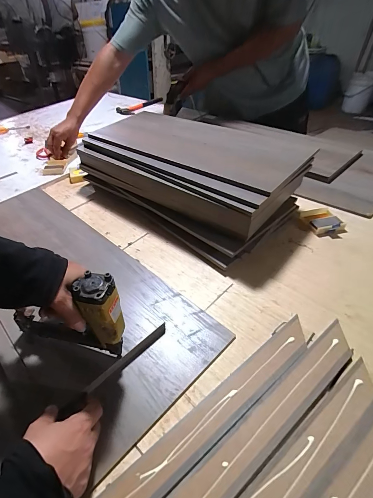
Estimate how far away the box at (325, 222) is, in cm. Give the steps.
Opposite edges: (299, 212), (345, 231)
Real span ~ 11.2 cm
Span in the image = sqrt((345 - 299)**2 + (231 - 212)**2) = 50 px
Focal length ~ 280 px
Depth = focal length * real span / span in the image = 280 * 11.2 / 50 = 62.7 cm
